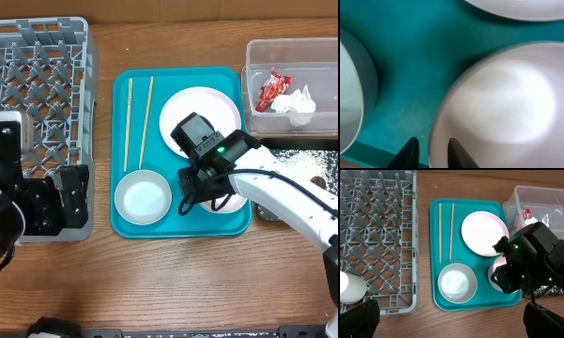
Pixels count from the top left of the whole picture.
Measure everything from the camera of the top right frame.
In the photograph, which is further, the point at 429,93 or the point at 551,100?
the point at 429,93

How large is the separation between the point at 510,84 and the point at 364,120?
0.110 m

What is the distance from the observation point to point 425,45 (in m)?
0.140

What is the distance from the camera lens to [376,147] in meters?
0.170

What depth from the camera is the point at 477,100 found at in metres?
0.128

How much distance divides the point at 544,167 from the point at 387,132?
0.459 ft

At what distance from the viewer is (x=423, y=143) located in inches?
6.50

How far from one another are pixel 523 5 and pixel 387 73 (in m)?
0.121

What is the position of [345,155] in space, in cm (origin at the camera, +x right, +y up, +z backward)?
(-11.1, -7.5, -15.9)

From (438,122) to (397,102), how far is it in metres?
0.056

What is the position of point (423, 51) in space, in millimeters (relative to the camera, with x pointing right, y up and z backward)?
(-25, 29, -141)

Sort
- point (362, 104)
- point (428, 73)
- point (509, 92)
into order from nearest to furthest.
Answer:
point (362, 104) < point (509, 92) < point (428, 73)

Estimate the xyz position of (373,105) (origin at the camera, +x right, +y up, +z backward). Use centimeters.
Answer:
(-6.9, -1.9, -13.8)

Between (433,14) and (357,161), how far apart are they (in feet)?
0.526

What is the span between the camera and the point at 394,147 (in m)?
0.169

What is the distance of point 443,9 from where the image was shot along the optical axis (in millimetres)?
132

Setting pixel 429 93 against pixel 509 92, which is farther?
pixel 429 93

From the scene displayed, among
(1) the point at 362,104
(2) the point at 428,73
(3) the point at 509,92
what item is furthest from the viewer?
(2) the point at 428,73

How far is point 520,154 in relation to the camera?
13.4cm

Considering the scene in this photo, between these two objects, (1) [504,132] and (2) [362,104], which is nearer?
(2) [362,104]

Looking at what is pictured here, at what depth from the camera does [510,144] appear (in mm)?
135

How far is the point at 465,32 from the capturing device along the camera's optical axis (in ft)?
0.446

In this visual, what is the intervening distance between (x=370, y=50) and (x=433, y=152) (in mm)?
104
